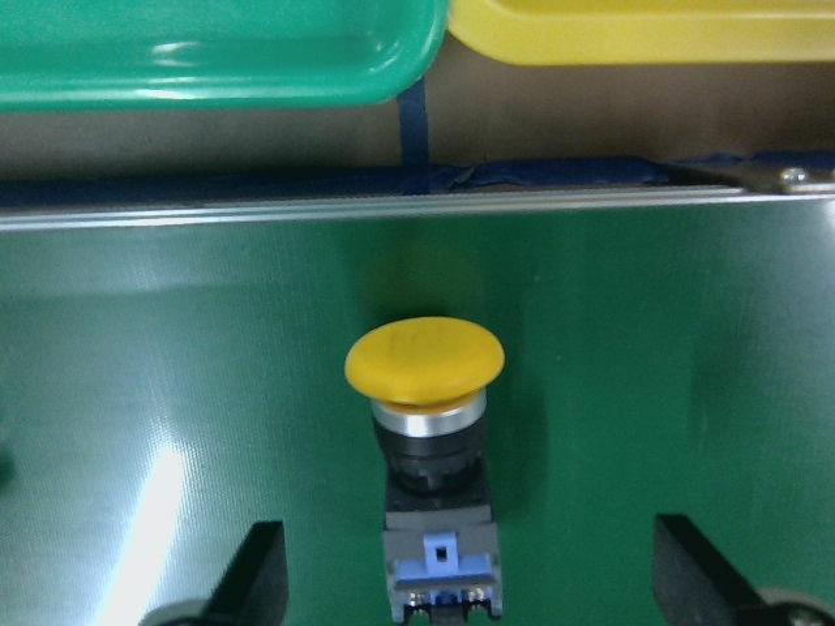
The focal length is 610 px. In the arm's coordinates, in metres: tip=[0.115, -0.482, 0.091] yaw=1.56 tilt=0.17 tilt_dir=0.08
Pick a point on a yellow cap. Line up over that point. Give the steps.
Yellow cap: pixel (419, 361)
Where the gripper would land: (464, 531)
Offset right in the picture ≈ -0.011 m
Offset up in the picture ≈ 0.046 m
Picture right, in the arm's axes = (cos(yaw), sin(yaw)) = (cos(1.56), sin(1.56)) = (0.011, 1.000)
Picture up, in the arm's axes = (-sin(yaw), cos(yaw)) = (-1.000, 0.011)
Move = offset right × picture right + offset up × picture up = -0.011 × (0.011, 1.000) + 0.046 × (-1.000, 0.011) = (-0.046, -0.010) m
Target = tip + move = (0.115, -0.482) + (-0.046, -0.010) = (0.069, -0.492) m
Distance to move = √((-0.046)² + (-0.010)²) = 0.047 m
Lined up before moving (within 0.02 m)? 0.047 ≥ 0.02, so no
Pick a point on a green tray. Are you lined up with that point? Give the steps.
Green tray: pixel (80, 52)
Where the gripper would land: (464, 531)
Offset right in the picture ≈ -0.119 m
Offset up in the picture ≈ 0.131 m
Picture right, in the arm's axes = (cos(yaw), sin(yaw)) = (cos(1.56), sin(1.56)) = (0.011, 1.000)
Picture up, in the arm's axes = (-sin(yaw), cos(yaw)) = (-1.000, 0.011)
Move = offset right × picture right + offset up × picture up = -0.119 × (0.011, 1.000) + 0.131 × (-1.000, 0.011) = (-0.132, -0.118) m
Target = tip + move = (0.115, -0.482) + (-0.132, -0.118) = (-0.017, -0.600) m
Distance to move = √((-0.132)² + (-0.118)²) = 0.177 m
Lined up (within 0.02 m)? 0.177 ≥ 0.02, so no
